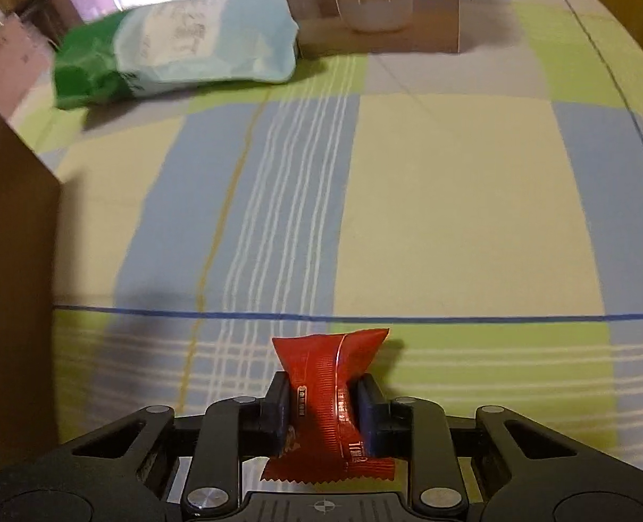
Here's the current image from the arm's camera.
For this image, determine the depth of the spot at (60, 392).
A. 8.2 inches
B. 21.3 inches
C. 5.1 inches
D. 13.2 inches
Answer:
A.
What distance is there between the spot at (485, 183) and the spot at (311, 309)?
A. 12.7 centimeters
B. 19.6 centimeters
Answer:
A.
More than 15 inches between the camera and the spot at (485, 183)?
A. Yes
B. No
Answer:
B.
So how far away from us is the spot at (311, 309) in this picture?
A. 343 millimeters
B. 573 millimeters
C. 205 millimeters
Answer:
C.
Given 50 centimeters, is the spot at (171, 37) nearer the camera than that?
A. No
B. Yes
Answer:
B.
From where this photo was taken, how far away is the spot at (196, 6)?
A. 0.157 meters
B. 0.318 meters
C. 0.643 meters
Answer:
B.
